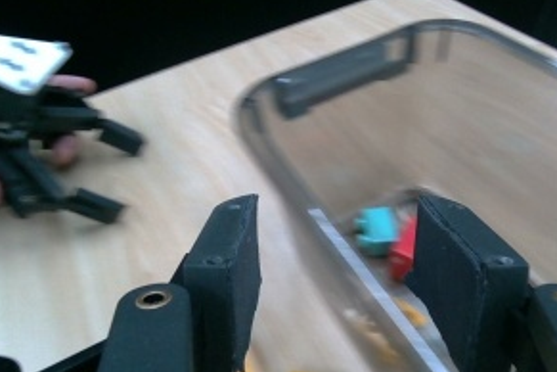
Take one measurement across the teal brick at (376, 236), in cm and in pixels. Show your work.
Real size ≈ 3.5 cm
Edges: (376, 208), (376, 255)
Apparent size = 255 − 208 = 47 px
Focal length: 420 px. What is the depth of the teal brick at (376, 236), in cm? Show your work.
Depth = focal length × real size / apparent size = 420 × 3.5 / 47 = 31.3 cm
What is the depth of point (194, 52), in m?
1.022
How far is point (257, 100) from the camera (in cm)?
22.0
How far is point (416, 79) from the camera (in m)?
0.271
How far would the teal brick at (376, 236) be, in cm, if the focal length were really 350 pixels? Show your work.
Depth = focal length × real size / apparent size = 350 × 3.5 / 47 = 26.1 cm
